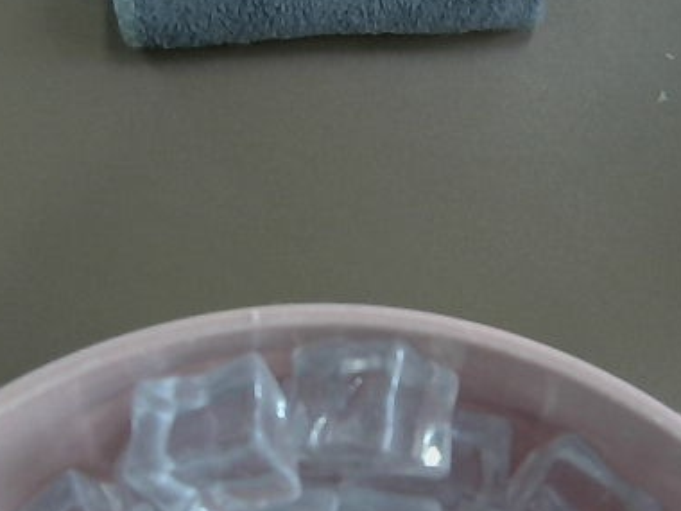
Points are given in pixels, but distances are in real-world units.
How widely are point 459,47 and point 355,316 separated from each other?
0.447 feet

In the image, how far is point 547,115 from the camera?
24.2 cm

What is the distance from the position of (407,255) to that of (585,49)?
0.083 m

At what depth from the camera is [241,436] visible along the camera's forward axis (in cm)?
14.7

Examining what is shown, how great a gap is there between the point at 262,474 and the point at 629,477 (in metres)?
0.065

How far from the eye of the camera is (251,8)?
0.773 feet

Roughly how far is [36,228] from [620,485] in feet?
0.561

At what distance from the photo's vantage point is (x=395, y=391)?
14.1cm

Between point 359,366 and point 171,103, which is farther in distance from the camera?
point 171,103

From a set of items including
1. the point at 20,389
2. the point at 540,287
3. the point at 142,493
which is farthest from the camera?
the point at 540,287

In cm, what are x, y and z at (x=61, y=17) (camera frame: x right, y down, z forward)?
(-8.2, -7.1, 25.0)

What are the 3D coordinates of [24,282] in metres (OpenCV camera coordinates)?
(-0.088, 0.007, 0.235)

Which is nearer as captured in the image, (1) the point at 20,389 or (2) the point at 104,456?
(1) the point at 20,389

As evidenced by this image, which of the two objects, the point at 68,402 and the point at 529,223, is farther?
the point at 529,223

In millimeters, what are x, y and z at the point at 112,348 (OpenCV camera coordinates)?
(-36, 15, 134)

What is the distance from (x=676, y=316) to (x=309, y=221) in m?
0.108

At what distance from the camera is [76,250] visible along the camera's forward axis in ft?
0.776

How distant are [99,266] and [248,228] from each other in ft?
0.140

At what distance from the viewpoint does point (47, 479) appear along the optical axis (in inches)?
6.35

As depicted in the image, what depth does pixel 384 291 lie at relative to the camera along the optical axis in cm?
23.5

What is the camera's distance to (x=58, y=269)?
0.235 m

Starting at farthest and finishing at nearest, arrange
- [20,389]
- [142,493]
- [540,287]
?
1. [540,287]
2. [142,493]
3. [20,389]

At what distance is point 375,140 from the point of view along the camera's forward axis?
0.792ft
